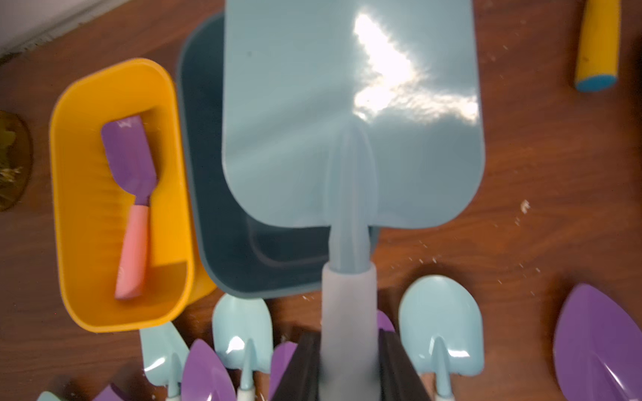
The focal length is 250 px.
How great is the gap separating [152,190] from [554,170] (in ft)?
1.429

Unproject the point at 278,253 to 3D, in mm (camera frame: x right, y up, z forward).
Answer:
(-44, -53, 276)

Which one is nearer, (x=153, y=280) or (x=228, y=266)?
(x=228, y=266)

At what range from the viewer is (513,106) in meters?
0.229

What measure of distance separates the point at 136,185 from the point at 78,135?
0.081m

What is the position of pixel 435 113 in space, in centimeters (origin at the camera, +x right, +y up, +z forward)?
(3.7, 2.6, 8.0)

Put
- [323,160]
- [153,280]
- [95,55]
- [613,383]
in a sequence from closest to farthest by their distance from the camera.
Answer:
[323,160] < [613,383] < [153,280] < [95,55]

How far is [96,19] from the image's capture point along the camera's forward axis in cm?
39.8

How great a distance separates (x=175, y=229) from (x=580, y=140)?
1.422 ft

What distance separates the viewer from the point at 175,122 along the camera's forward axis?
0.839 ft

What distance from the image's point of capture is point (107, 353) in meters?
0.335

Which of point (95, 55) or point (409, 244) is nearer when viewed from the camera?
point (409, 244)

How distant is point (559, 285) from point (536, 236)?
0.141 ft

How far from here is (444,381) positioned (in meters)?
0.219

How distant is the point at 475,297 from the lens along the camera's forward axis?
22.6cm

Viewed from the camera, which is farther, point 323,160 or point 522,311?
point 522,311

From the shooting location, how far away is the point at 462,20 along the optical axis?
0.082 m

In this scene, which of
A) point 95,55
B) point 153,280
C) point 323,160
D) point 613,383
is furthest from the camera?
point 95,55

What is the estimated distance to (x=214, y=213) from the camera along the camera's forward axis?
263 millimetres

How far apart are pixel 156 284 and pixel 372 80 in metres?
0.347

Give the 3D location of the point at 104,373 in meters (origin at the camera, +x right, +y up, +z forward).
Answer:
(-0.271, -0.203, 0.334)

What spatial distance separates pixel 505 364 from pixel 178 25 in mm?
522

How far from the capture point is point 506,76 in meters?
0.232
